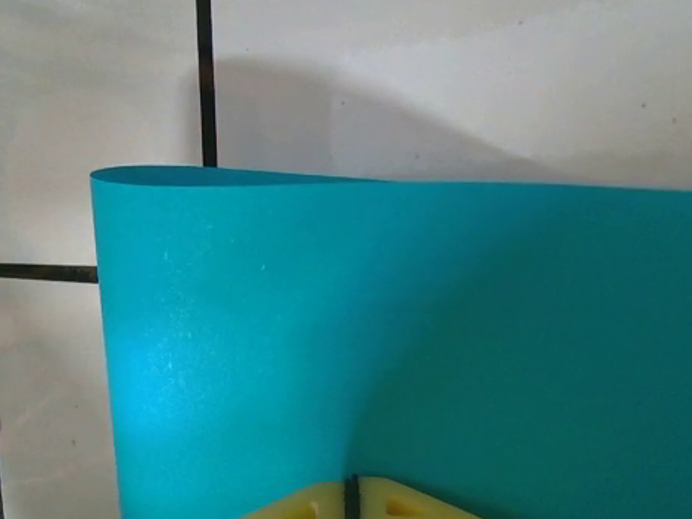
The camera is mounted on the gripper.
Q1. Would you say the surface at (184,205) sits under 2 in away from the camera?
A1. no

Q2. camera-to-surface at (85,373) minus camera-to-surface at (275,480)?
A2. 1.8 in

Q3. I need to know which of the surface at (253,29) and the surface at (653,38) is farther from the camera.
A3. the surface at (253,29)

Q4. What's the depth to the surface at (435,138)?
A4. 3.3 in

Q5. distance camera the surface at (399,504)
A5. 3.1 in

